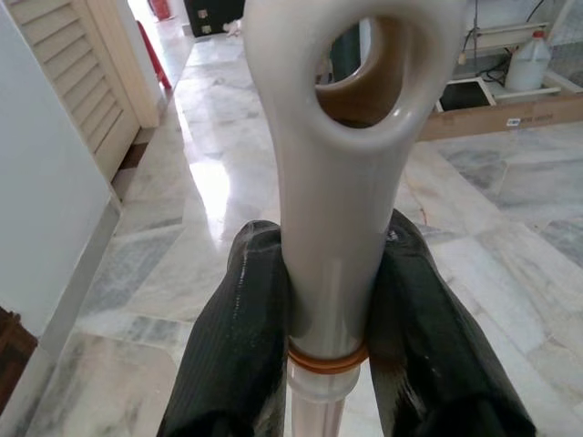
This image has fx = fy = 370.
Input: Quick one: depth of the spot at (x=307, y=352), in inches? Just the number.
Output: 3.4
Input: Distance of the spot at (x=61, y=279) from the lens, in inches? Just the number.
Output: 39.7
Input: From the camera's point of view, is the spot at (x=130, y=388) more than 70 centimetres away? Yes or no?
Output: Yes
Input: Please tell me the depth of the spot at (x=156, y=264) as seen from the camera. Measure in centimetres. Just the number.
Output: 117.3
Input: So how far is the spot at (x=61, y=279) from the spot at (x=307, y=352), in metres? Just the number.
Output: 1.128
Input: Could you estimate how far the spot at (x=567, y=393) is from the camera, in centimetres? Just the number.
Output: 76.8
